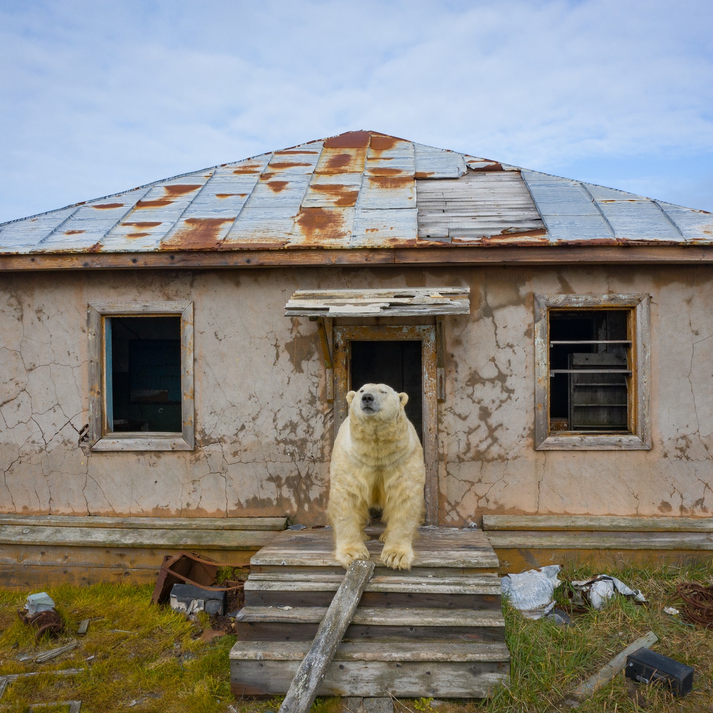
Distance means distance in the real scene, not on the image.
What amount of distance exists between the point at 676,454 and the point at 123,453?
5.33 metres

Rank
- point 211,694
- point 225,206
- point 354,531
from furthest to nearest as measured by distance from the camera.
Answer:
point 225,206 → point 354,531 → point 211,694

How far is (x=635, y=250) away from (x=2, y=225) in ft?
21.5

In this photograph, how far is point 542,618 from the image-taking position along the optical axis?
4.19 m

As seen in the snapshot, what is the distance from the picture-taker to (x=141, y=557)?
511 cm

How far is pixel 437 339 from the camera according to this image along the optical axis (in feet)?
16.7

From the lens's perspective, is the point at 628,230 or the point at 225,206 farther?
the point at 225,206

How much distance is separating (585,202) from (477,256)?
179 centimetres

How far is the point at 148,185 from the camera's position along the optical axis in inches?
270

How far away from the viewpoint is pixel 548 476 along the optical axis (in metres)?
5.11

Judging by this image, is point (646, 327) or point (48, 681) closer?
point (48, 681)

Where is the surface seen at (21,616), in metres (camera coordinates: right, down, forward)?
(-2.74, 2.13, 4.39)

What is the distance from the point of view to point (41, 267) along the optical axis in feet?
16.9

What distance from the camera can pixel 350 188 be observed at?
20.5 feet

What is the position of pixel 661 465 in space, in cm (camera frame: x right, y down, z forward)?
(287, 102, 505)

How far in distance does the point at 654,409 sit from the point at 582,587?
179 centimetres

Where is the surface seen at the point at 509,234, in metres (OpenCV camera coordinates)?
(1.43, -1.14, 5.02)

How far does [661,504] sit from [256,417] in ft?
12.9

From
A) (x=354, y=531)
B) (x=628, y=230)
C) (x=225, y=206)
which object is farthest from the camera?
(x=225, y=206)

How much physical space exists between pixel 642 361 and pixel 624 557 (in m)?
1.81

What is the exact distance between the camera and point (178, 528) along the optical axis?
16.9ft

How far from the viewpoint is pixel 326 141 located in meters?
7.93
